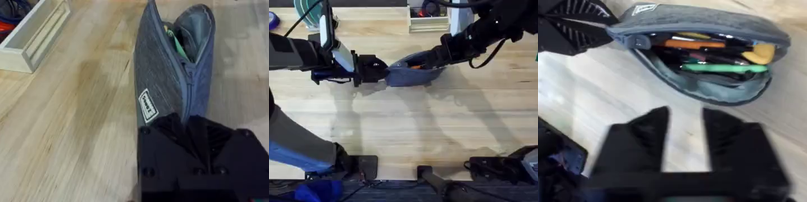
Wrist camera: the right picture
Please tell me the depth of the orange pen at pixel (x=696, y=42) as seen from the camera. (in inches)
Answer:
10.1 in
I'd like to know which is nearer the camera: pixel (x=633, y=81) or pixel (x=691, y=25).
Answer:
pixel (x=691, y=25)
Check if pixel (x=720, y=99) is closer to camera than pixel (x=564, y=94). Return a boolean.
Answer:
true
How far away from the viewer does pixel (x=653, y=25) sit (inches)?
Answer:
8.7 in
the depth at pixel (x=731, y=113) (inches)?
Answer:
12.3 in
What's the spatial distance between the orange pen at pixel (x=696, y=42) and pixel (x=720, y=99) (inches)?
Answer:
3.1 in
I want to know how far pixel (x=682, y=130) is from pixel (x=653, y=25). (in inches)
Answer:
7.4 in
